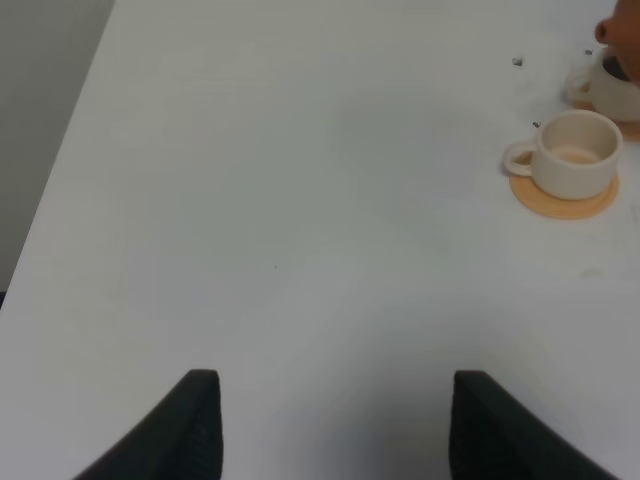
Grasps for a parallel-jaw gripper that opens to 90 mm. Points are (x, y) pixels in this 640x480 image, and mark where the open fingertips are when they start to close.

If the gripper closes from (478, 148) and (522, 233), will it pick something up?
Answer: No

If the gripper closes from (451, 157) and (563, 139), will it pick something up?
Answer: No

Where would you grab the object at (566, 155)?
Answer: [[515, 133], [626, 205]]

